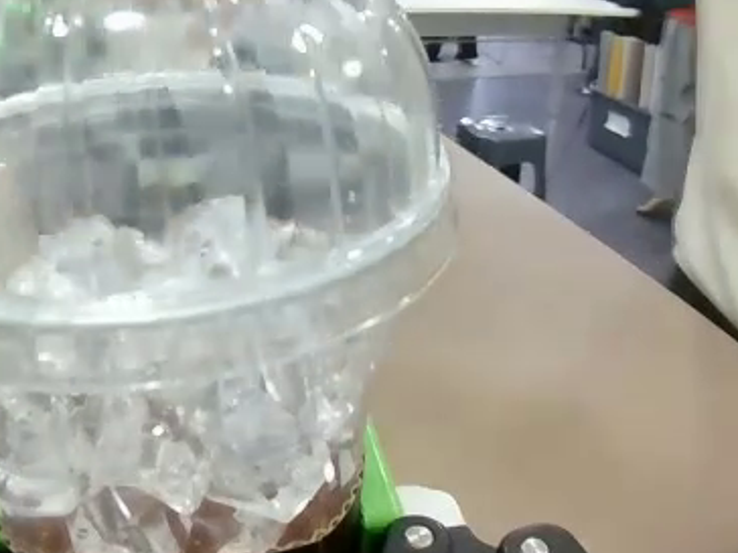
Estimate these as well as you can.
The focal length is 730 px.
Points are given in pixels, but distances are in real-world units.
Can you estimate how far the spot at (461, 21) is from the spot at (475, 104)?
227.5 cm

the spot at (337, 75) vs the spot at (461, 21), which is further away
the spot at (461, 21)

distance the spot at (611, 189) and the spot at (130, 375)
334.5 cm

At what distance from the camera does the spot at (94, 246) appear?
7.8 cm

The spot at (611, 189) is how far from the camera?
320.0 cm

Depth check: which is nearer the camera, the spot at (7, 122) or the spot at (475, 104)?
the spot at (7, 122)

